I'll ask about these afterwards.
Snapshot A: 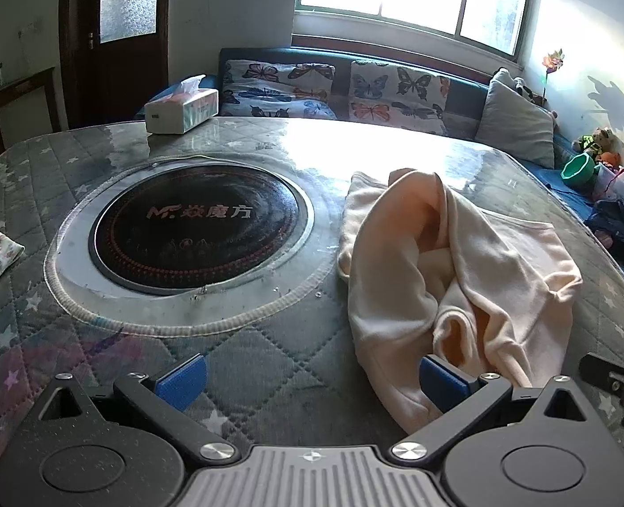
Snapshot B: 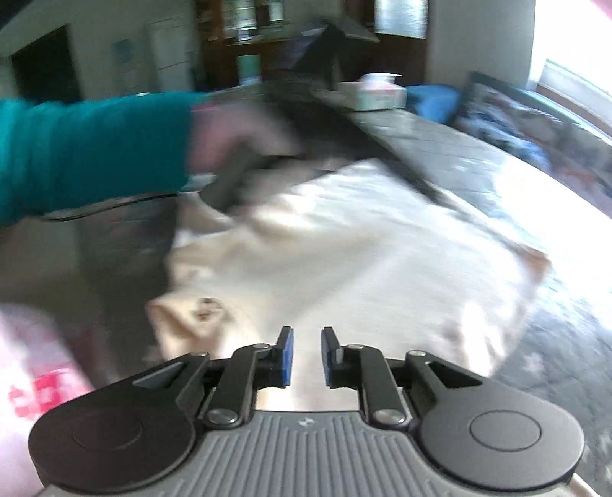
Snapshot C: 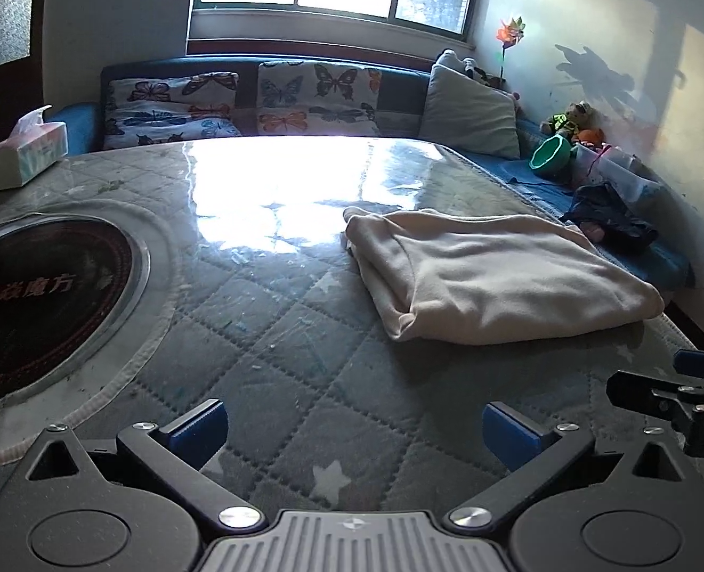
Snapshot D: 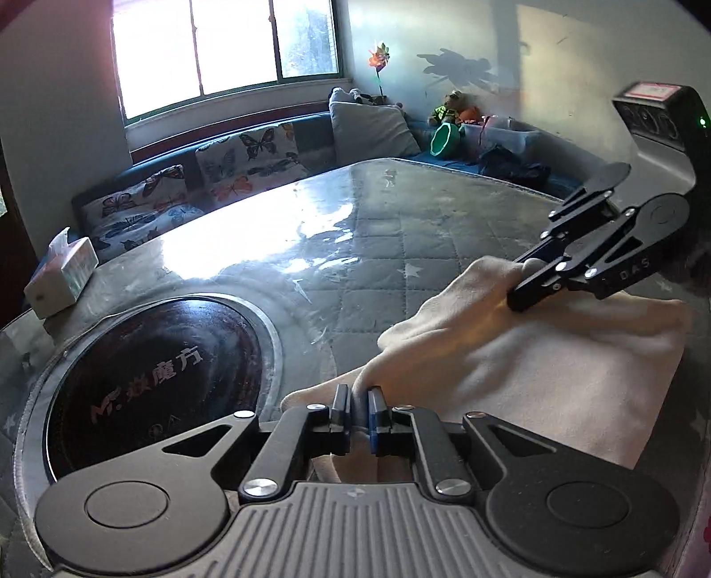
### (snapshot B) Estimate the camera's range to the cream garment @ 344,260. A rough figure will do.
About 10 in.

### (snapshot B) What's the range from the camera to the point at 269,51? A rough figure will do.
82 in.

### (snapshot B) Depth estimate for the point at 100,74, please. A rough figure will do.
103 in or so.

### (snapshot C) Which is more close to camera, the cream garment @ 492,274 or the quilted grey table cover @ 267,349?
The quilted grey table cover is the nearer one.

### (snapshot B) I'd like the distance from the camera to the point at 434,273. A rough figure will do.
Roughly 9 in.

